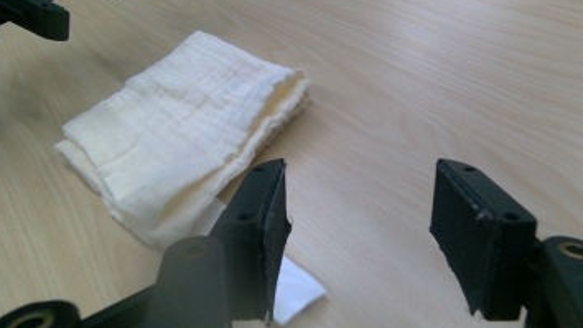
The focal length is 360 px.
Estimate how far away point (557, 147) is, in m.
0.204
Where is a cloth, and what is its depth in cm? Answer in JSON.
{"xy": [158, 147], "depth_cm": 23.2}
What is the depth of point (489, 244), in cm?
7.1
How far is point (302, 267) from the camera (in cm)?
18.4
